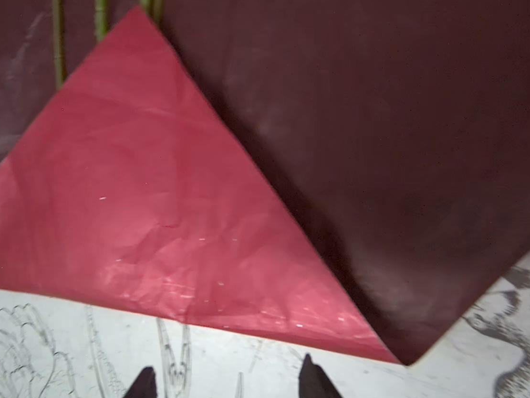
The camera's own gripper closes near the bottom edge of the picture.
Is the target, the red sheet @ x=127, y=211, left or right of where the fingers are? Left
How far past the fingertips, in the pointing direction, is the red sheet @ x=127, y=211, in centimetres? 12.6 centimetres
